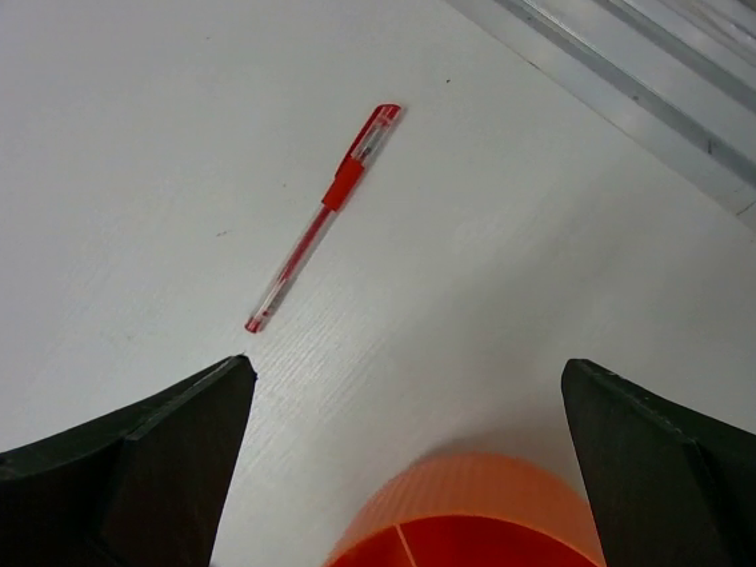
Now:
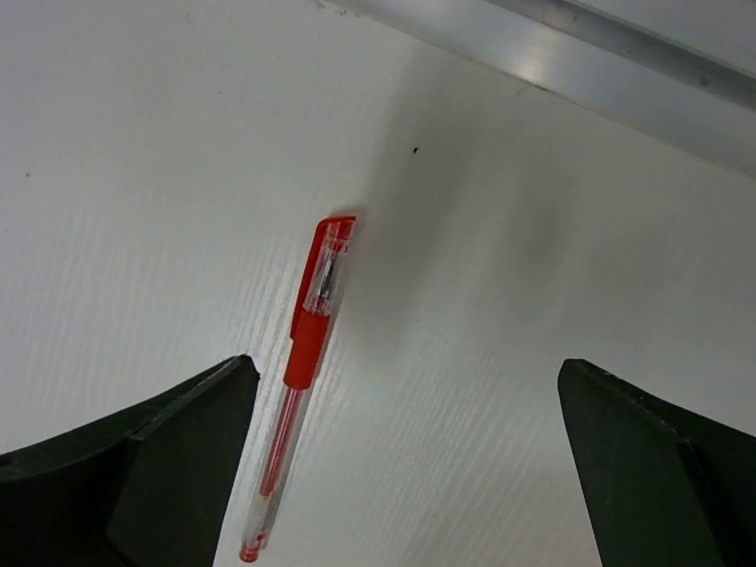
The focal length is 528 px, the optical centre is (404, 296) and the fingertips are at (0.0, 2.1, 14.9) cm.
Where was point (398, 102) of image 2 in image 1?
[446, 51]
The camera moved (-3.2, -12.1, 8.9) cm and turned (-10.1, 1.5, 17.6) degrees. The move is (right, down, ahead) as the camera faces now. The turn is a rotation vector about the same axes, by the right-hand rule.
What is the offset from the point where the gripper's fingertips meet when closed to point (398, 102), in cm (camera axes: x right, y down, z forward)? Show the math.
Same point in image 1: (446, 51)
Lens distortion: small
With the camera's turn undone = (446, 51) rotated by (10.1, -1.5, -17.6) degrees = (337, -71)
Disparity in y = -71 - 102 = -173 px
Pixels from centre = -71 - 296 = -367 px
Depth = (focal length · move down - pixels from centre · move ahead) / disparity = (528 · (-12.1) - (-367) · 8.9) / (-173) = (-6388.8 - (-3266.3)) / (-173) = -3122.5 / (-173) = 18.0 cm
Right of the camera = (x - centre x) · depth / focal length = (398 - 404) · 18.0 / 528 = -0.2 cm
Down from the camera = (y - centre y) · depth / focal length = (102 - 296) · 18.0 / 528 = -6.6 cm
Offset = (right, down, depth) - fingertips = (-0.2, -6.6, 18.0) - (0.0, 2.1, 14.9) = (-0.2, -8.7, 3.1) cm
Between the fingers? no
